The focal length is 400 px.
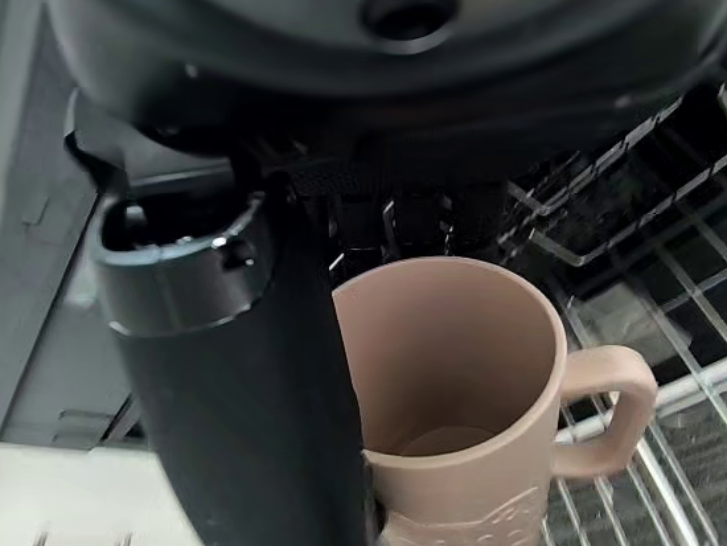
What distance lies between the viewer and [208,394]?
0.06 meters

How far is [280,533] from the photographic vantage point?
0.228 feet

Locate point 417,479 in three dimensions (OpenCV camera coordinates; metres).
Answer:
(0.012, 0.048, 0.090)

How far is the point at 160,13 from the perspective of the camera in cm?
4.5

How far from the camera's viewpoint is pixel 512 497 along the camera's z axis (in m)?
0.10

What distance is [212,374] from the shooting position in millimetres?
56

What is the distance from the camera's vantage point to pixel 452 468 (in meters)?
0.09

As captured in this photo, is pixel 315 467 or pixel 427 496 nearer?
pixel 315 467

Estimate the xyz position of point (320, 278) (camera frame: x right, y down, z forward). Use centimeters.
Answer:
(-0.7, 0.1, 6.7)

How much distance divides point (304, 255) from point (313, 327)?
1.2cm

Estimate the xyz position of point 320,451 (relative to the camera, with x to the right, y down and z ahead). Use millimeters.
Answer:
(-8, 32, 70)

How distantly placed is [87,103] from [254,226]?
0.03 m

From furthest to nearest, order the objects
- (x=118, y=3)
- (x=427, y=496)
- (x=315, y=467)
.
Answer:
(x=427, y=496) > (x=315, y=467) > (x=118, y=3)

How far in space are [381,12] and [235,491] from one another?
0.233 feet

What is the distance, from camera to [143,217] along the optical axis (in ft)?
0.19

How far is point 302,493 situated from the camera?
6.9cm

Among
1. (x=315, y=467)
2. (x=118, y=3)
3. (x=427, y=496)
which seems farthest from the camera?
(x=427, y=496)

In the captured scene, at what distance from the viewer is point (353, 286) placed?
4.71 inches

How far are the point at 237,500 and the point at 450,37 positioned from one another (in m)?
0.07

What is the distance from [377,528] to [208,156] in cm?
8.8

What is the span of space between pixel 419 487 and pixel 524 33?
0.09m

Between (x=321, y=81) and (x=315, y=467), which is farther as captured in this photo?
(x=315, y=467)
